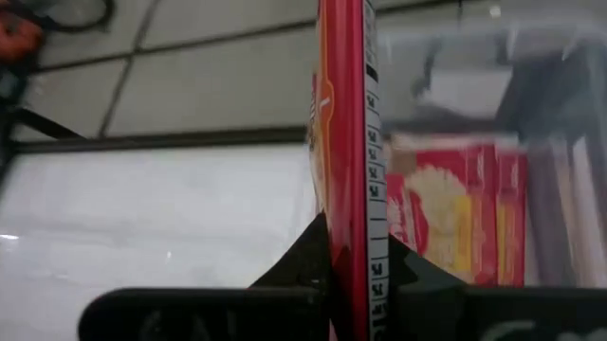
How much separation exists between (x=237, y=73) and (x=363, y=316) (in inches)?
69.04

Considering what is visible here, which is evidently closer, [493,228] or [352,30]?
[352,30]

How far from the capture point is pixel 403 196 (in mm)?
279

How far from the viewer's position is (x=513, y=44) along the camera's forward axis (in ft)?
0.710

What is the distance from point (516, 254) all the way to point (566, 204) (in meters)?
0.094

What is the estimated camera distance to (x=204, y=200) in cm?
42.0

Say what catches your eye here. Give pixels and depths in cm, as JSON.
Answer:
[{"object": "popcorn bag", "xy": [346, 142], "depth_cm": 7.1}]

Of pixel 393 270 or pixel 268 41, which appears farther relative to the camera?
pixel 268 41

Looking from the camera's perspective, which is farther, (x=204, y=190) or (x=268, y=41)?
(x=268, y=41)

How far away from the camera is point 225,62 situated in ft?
5.727

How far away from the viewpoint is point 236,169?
42.2 centimetres

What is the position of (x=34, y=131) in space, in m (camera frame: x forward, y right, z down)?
(0.628, -0.560, -0.085)

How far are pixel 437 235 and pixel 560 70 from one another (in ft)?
0.513

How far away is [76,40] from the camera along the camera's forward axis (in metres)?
2.404

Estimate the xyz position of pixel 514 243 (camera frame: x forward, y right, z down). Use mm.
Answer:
(245, 170, 58)

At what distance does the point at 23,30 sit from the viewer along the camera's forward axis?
2.378 metres

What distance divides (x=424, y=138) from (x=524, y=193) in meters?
0.099

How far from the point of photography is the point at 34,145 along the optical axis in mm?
574
